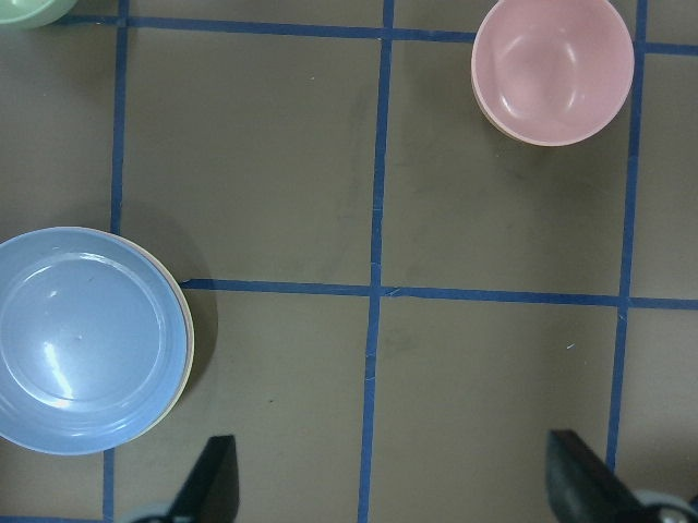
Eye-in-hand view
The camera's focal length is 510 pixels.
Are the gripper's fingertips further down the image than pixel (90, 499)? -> No
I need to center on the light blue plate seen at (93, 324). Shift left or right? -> Left
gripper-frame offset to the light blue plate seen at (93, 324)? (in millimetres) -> Left: 253 millimetres, down: 35 millimetres, forward: 308 millimetres
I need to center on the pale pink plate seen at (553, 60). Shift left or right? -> Right
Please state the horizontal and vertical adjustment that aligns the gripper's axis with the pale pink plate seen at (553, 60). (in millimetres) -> Right: 172 millimetres, up: 207 millimetres
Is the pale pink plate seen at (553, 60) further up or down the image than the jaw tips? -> Up
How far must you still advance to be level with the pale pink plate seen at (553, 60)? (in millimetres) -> ~328 millimetres
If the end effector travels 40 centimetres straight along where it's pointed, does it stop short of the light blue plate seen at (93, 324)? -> No
